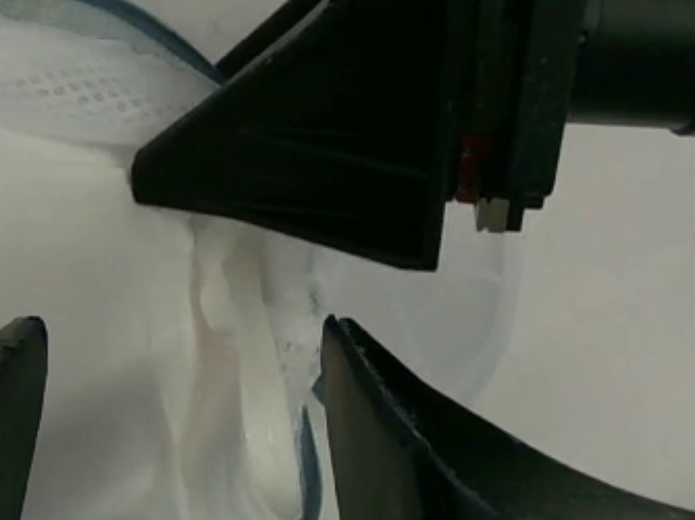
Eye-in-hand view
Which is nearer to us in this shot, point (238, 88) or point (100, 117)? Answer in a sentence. Point (238, 88) sits closer.
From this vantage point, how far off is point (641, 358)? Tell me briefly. Roughly 43.8 centimetres.
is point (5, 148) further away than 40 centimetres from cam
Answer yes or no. no
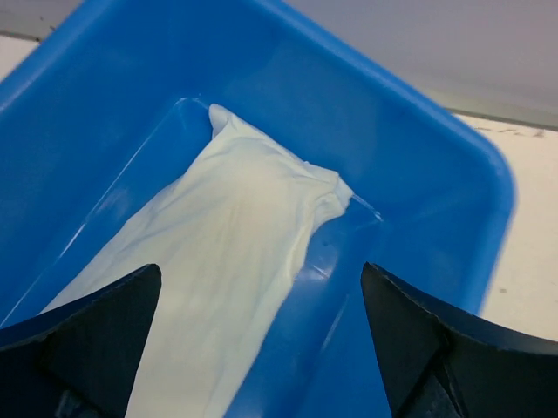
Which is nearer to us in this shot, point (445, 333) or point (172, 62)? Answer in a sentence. Point (445, 333) sits closer.
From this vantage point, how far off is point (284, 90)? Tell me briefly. Roughly 27.9 centimetres.
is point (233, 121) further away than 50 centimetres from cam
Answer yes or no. no
